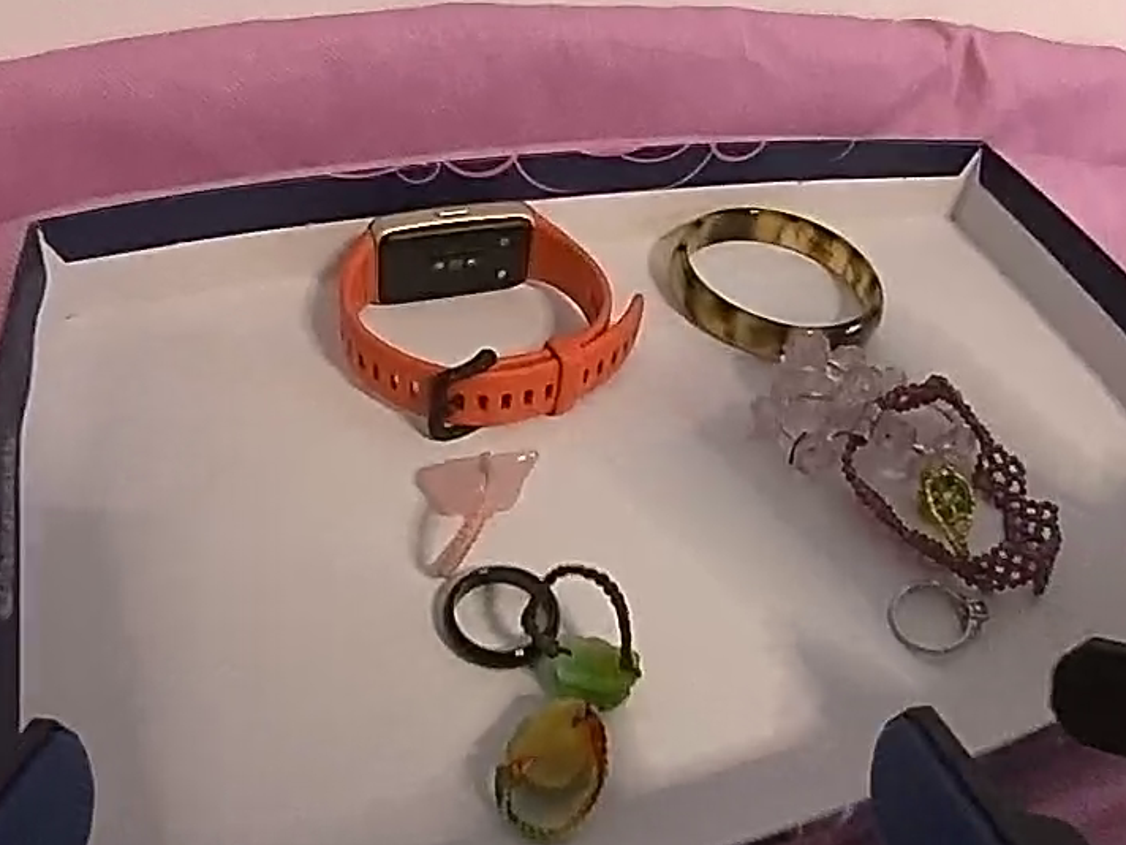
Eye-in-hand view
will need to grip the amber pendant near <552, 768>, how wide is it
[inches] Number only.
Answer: 0.7
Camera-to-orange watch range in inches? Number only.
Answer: 9.5
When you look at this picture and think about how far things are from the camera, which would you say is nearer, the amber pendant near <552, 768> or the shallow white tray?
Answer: amber pendant
